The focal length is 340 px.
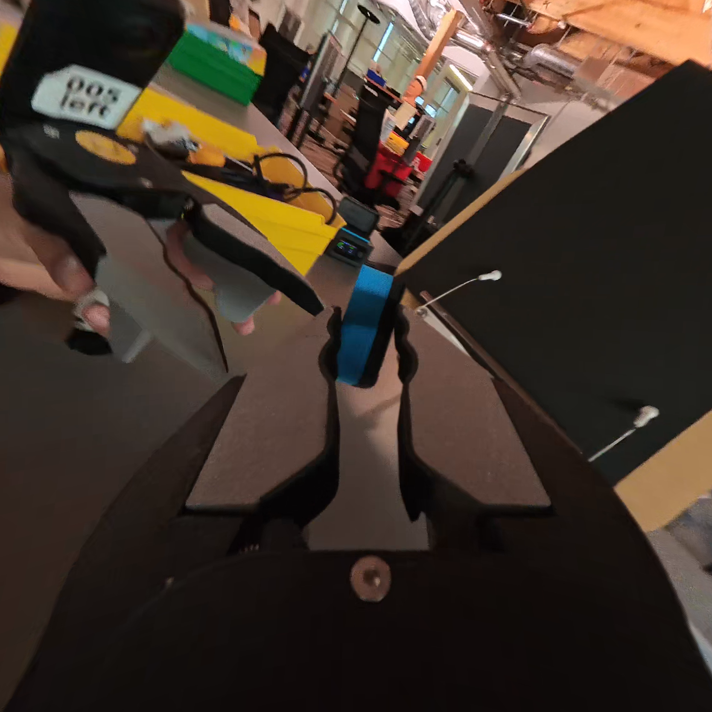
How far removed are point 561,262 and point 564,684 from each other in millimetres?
383

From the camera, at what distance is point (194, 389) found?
266 mm

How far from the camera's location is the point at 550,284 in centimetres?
34.1

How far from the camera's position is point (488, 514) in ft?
0.207

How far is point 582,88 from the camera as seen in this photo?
4.403 m

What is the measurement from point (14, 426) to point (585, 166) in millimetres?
537

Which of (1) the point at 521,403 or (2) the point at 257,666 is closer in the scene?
(2) the point at 257,666

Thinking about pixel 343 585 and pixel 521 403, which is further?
pixel 521 403

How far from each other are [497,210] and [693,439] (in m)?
0.283

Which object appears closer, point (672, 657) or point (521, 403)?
point (672, 657)

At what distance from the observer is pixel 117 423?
0.727 feet

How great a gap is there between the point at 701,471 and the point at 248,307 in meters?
0.374

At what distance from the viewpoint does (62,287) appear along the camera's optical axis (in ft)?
0.535

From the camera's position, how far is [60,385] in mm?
220

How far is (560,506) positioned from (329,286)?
1.529 ft

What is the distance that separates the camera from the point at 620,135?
369 millimetres

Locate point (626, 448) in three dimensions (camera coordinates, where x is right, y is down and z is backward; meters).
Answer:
(0.232, 0.077, -0.288)

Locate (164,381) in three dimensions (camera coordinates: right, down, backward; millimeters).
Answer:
(-139, 17, -258)

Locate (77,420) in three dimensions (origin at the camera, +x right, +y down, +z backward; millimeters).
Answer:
(-163, 36, -212)

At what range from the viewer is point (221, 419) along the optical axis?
0.083 m

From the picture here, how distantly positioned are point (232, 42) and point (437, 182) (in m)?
0.728
